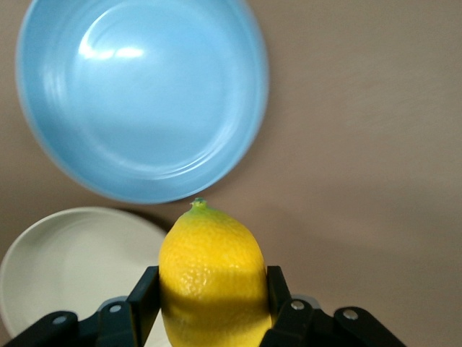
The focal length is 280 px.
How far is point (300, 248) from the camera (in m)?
0.272
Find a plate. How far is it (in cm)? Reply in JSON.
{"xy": [143, 93], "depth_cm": 23.8}
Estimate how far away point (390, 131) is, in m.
0.246
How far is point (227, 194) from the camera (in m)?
0.262
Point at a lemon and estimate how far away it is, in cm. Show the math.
Location: (212, 269)
Edge pixels: (160, 276), (265, 270)
Size in the image = sqrt((265 - 160)^2 + (276 - 270)^2) = 105 px
True size ≈ 5.4 cm
Depth = focal length * true size / size in the image = 280 * 5.4 / 105 = 14.4 cm
